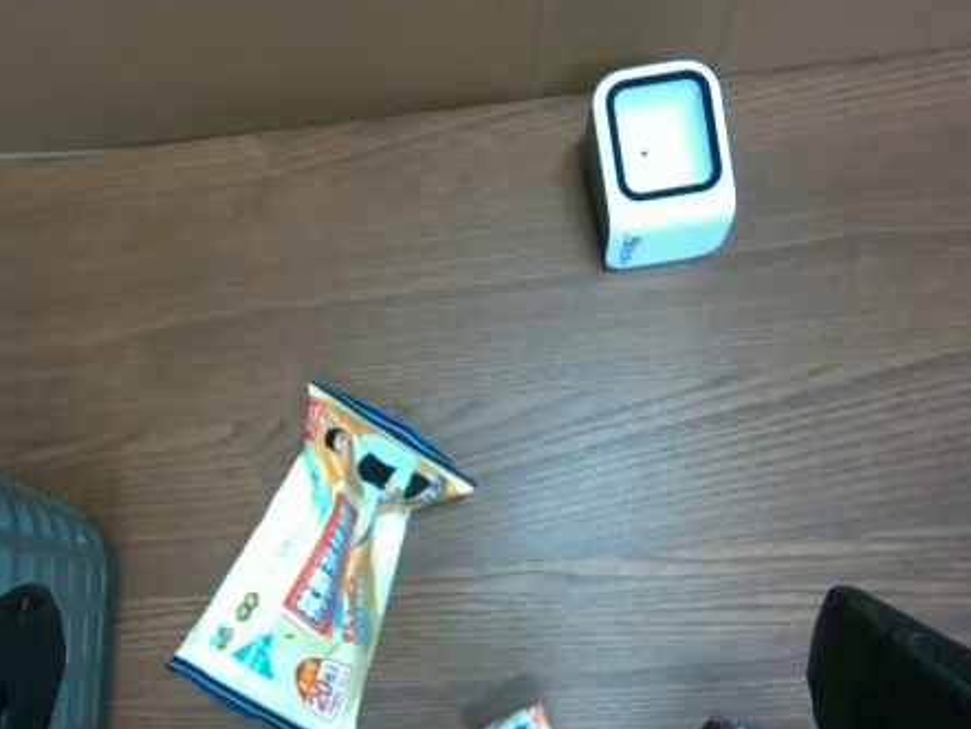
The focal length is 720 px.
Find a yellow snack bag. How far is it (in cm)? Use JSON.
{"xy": [276, 650], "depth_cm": 46.2}
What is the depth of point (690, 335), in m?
0.534
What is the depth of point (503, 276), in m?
0.561
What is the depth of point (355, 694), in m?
0.464
